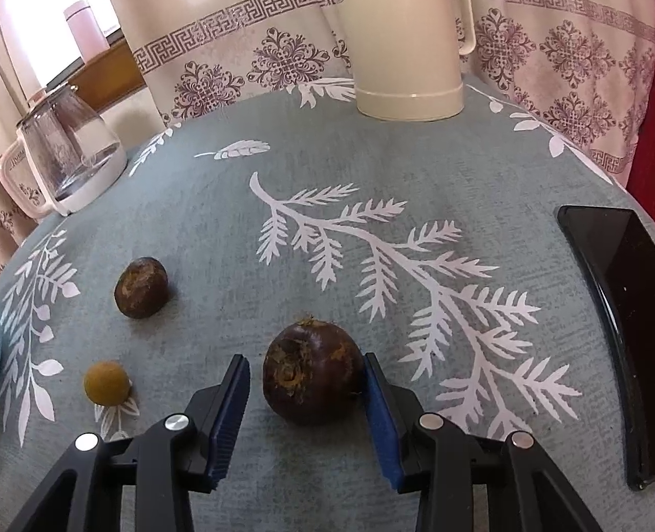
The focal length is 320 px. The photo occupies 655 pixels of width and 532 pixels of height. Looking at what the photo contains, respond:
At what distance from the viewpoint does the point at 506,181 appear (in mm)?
195

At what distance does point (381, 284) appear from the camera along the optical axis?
0.517 ft

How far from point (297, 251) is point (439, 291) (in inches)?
3.35

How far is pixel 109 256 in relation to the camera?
0.790 ft

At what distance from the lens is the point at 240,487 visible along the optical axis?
10.1 centimetres

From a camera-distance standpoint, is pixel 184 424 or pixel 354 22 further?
pixel 354 22

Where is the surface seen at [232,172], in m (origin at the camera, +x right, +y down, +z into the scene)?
(-0.088, -0.089, 0.277)

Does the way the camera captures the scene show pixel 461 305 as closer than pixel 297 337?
No

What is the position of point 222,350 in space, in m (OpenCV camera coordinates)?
(-0.053, 0.043, 0.150)

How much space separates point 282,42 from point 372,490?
58.0 centimetres

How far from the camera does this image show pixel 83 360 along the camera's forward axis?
0.16 meters

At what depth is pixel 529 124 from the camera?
241mm

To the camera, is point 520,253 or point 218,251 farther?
point 218,251

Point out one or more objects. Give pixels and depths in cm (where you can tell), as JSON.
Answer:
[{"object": "large dark fruit", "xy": [312, 371], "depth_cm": 10.4}, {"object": "black phone", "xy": [640, 333]}, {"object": "yellowish fruit", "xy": [107, 382], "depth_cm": 12.8}]

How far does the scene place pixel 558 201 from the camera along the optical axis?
0.563ft

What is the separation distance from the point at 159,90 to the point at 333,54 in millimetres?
308

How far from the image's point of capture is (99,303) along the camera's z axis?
0.660 ft

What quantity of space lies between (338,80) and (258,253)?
355 mm
